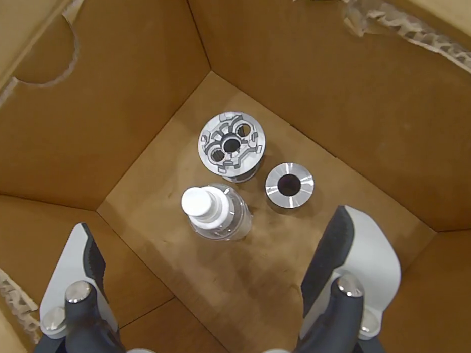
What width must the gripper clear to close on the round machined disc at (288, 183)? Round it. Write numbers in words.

four centimetres

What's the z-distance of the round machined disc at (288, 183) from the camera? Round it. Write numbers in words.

twenty-two centimetres

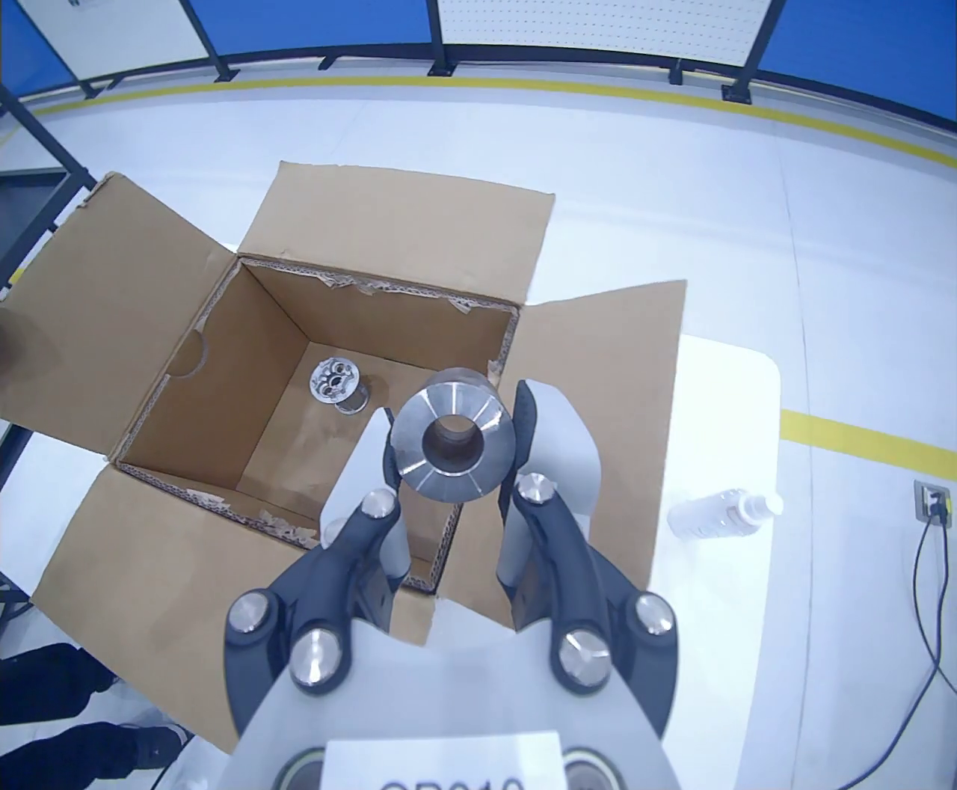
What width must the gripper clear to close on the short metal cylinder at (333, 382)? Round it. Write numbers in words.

seven centimetres

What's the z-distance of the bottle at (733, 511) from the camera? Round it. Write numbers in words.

twenty-nine centimetres

